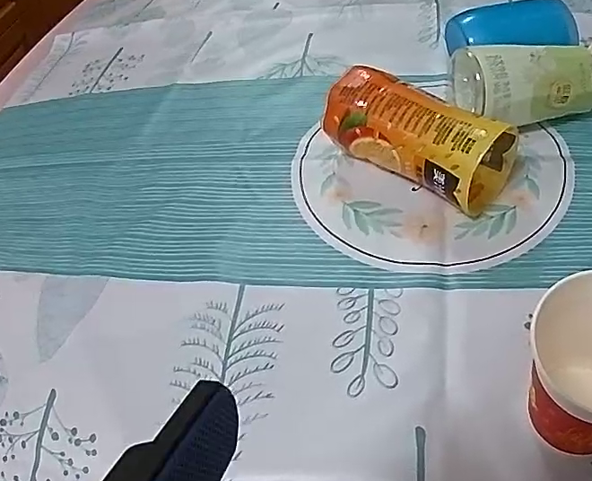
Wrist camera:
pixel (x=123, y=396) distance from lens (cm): 31.1
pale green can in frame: True
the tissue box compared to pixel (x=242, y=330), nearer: Can't see any tissue box
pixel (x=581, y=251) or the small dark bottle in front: No small dark bottle in this image
